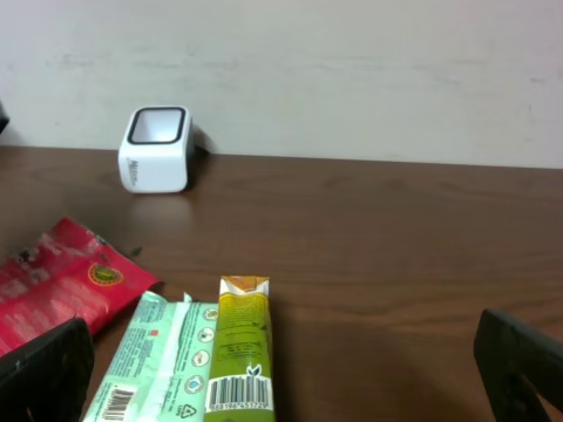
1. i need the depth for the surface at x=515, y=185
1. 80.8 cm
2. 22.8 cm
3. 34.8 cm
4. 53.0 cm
4. 53.0 cm
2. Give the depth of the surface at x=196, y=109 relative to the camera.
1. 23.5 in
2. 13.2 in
1. 23.5 in
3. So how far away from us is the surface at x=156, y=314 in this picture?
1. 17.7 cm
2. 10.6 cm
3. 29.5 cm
3. 29.5 cm
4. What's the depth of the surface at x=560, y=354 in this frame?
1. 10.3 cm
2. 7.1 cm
2. 7.1 cm
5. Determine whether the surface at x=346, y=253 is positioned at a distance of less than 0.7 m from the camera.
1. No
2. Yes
2. Yes
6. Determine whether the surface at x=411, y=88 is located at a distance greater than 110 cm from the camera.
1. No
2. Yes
1. No
